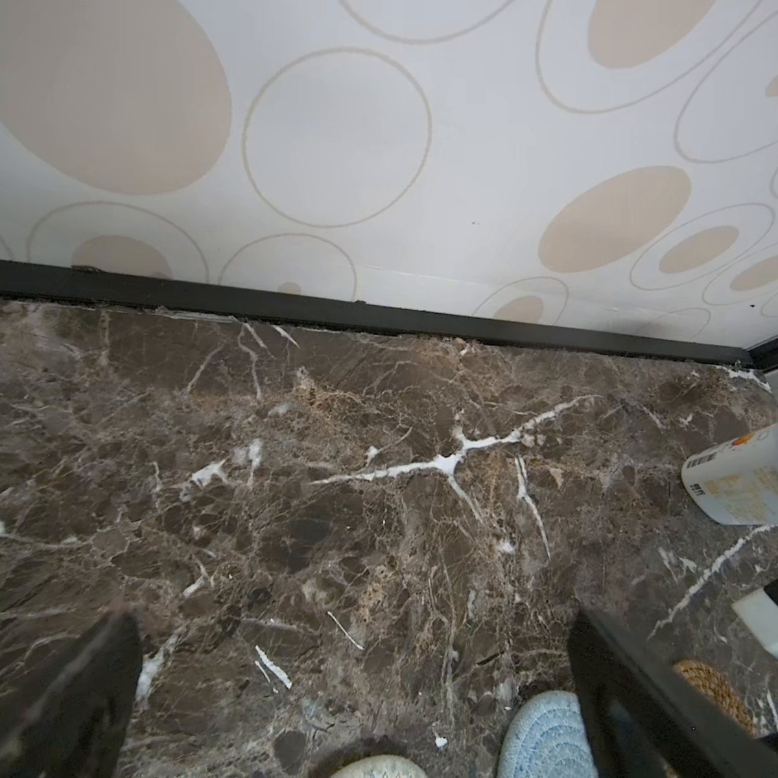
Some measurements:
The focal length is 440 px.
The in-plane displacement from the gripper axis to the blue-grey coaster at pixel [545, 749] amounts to 11.2 cm to the right and 20.5 cm down.
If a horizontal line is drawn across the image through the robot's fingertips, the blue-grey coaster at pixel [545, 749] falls below it.
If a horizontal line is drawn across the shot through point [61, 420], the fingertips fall below it.
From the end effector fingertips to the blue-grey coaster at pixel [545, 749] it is 24.6 cm.
